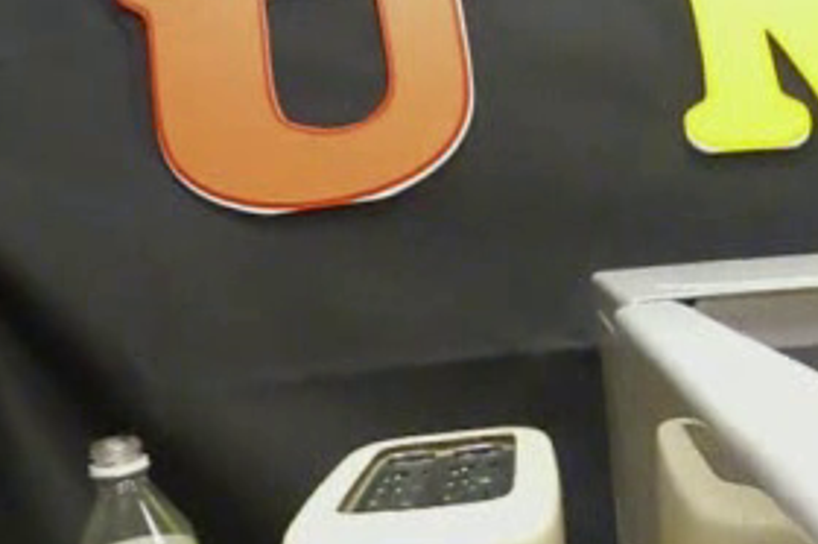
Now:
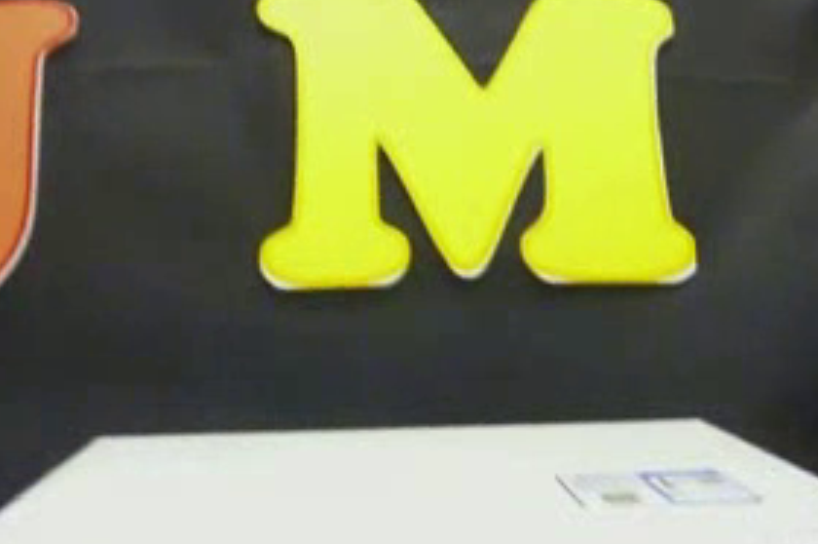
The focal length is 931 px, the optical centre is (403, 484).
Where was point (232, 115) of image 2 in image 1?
[634, 9]
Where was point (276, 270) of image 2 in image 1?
[701, 137]
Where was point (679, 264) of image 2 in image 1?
out of view
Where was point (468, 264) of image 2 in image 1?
out of view
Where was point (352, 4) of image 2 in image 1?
out of view
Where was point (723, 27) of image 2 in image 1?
out of view
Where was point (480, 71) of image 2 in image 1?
out of view
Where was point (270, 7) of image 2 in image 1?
out of view
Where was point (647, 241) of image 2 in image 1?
out of view
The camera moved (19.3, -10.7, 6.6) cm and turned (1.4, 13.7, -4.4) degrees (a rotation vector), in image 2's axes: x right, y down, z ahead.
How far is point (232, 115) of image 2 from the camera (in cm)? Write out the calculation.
Same point in image 1: (634, 9)
Lens distortion: too large to triangulate
Depth by eye ≈ 64.9 cm
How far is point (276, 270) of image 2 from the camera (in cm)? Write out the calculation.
Same point in image 1: (701, 137)
Lens distortion: too large to triangulate
Depth by eye ≈ 68.1 cm
